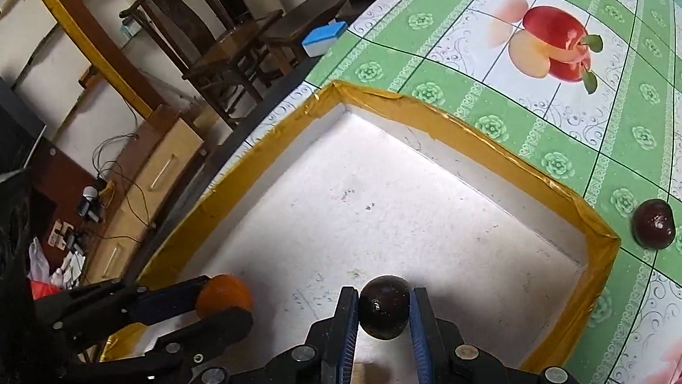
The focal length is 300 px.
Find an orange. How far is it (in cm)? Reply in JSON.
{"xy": [225, 294], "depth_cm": 14.0}
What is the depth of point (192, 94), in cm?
152.9
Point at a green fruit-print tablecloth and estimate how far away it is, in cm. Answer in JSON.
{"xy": [471, 45], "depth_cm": 19.1}
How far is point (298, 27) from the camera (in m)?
0.96
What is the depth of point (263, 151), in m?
0.17
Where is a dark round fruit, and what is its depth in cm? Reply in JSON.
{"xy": [384, 314], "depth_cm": 11.6}
